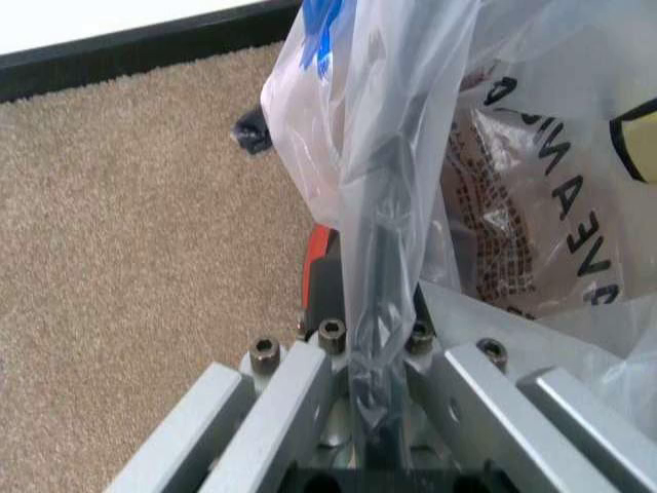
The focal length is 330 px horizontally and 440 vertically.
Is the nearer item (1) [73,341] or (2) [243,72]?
(1) [73,341]

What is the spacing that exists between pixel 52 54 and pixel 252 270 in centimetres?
28.0

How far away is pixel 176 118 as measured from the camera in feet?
1.344

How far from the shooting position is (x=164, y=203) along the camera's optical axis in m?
0.394

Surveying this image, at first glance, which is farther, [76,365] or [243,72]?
[243,72]

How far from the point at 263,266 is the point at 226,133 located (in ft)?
0.442

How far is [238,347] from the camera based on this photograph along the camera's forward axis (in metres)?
0.379

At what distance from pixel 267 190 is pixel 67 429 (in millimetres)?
287

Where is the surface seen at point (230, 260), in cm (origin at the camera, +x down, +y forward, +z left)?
(1.0, 39.4, 11.4)

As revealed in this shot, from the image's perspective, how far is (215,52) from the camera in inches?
16.55

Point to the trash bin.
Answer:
(554, 134)

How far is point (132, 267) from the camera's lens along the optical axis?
379mm

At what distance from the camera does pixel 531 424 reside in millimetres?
64

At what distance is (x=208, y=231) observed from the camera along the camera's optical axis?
0.395 metres

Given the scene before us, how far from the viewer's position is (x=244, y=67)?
1.406 feet

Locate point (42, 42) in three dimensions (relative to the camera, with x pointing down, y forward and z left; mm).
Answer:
(-163, 350, 301)

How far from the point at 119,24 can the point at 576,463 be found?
0.457m
